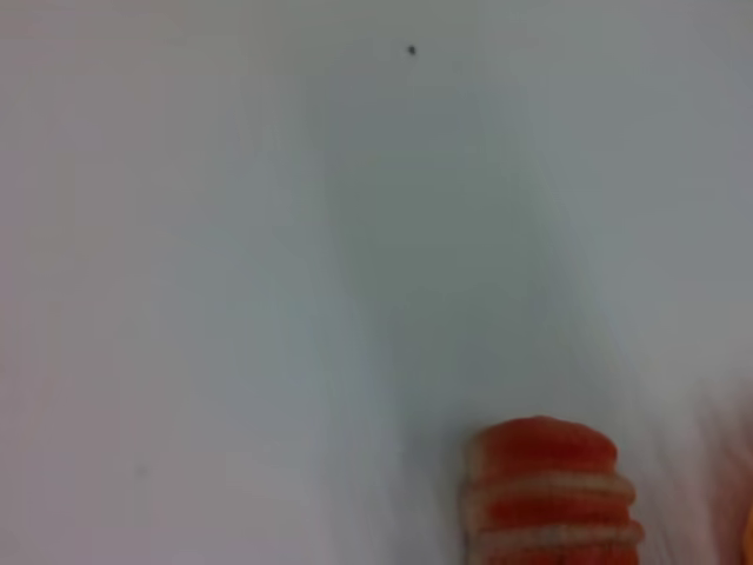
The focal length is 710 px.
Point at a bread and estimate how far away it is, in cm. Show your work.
Position in the image: (546, 502)
Opposite edges: (460, 490), (634, 490)
Span in pixels = 634 − 460 = 174 px
Real span ≈ 5.9 cm
Depth = focal length × real span ÷ span in pixels = 710 × 5.9 ÷ 174 = 24.1 cm
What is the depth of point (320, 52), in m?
0.328
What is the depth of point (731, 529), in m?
0.302
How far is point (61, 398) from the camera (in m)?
0.235
